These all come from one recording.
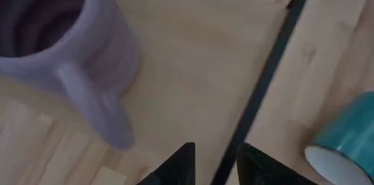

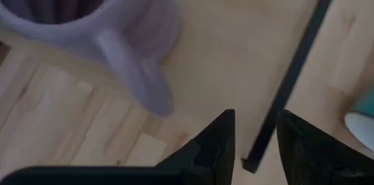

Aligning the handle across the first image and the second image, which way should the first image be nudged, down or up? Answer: Up
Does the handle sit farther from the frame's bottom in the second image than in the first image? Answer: Yes
